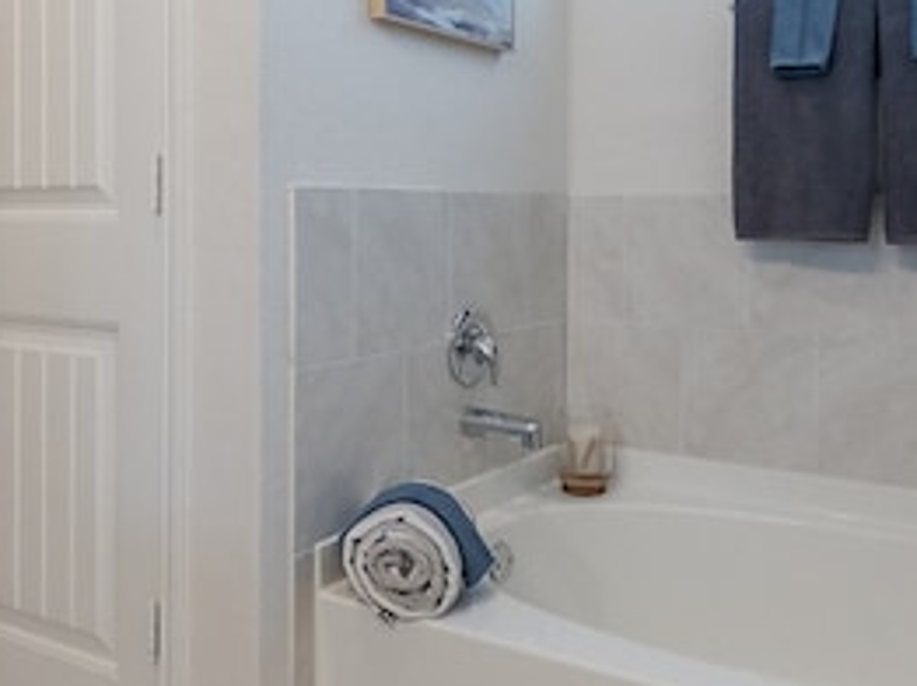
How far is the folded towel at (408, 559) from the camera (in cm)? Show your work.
Endpoints: (340, 554), (495, 555)
Actual size: about 25.3 cm
Size in the image = sqrt((495 - 340)^2 + (555 - 554)^2) = 155 px
Focal length: about 980 px
Distance from the camera = focal length * actual size / size in the image = 980 * 25.3 / 155 = 160.0 cm
